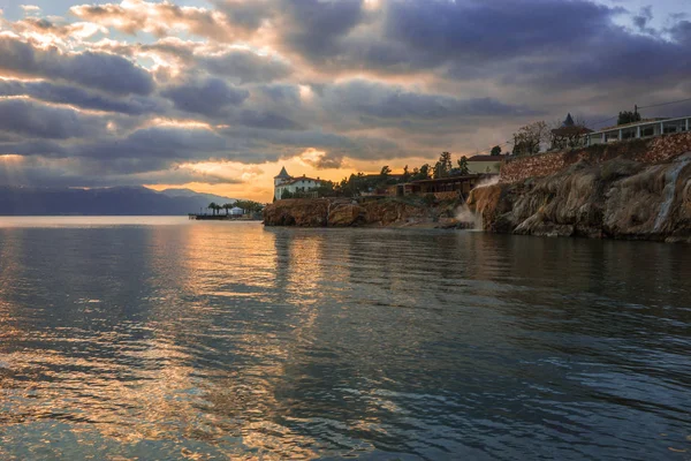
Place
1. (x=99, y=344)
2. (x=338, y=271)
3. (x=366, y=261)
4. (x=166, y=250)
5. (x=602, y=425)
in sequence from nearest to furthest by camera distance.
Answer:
1. (x=602, y=425)
2. (x=99, y=344)
3. (x=338, y=271)
4. (x=366, y=261)
5. (x=166, y=250)

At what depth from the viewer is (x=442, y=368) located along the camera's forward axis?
11812mm

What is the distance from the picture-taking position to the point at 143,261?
40.2 metres

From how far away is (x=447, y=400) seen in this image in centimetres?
982

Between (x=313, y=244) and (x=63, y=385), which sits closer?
(x=63, y=385)

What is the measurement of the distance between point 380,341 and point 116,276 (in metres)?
21.9

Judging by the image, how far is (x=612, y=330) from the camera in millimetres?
15516

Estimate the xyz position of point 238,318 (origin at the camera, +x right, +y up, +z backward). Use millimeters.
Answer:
(-3794, -3138, -17781)

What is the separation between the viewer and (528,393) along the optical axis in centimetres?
1012

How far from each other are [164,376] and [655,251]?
44.9m

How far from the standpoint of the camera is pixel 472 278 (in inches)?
1107

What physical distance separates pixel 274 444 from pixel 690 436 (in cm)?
677

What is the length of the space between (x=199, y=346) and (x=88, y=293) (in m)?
12.7

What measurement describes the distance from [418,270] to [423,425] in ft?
79.1

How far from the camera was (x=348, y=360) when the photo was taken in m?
12.5

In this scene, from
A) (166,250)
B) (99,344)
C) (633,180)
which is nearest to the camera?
(99,344)

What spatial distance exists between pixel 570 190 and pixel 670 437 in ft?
235

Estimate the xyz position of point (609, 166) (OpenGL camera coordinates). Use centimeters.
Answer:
(3732, 903, -7050)

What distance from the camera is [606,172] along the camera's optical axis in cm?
6969

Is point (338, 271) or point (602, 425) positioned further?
point (338, 271)

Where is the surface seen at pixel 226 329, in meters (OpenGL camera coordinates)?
(-3.85, -3.18, -16.12)

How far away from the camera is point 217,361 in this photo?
12.5 metres

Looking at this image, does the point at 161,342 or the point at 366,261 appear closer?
the point at 161,342
